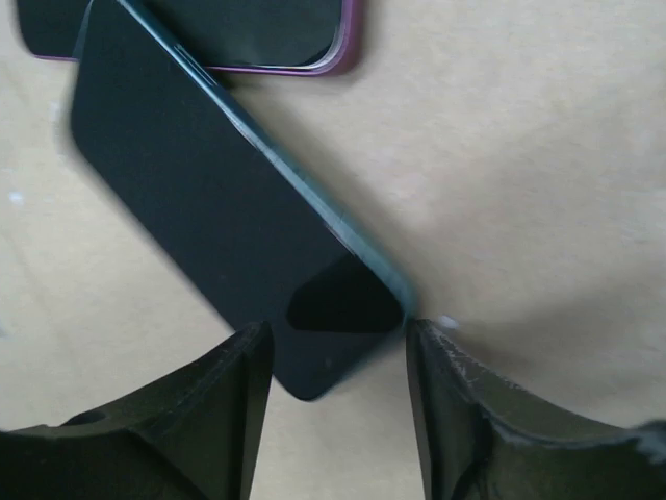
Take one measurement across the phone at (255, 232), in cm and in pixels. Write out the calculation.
Actual span ~ 14.6 cm
Endpoints: (85, 40), (365, 356)
Apparent span = sqrt((365 - 85)**2 + (356 - 40)**2) = 422 px
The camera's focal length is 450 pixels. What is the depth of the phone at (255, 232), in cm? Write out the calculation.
Depth = focal length * actual span / apparent span = 450 * 14.6 / 422 = 15.6 cm
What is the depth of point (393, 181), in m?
0.141
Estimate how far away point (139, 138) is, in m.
0.158
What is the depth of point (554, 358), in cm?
13.7
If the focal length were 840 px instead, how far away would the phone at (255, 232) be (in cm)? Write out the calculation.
Depth = focal length * actual span / apparent span = 840 * 14.6 / 422 = 29.1 cm
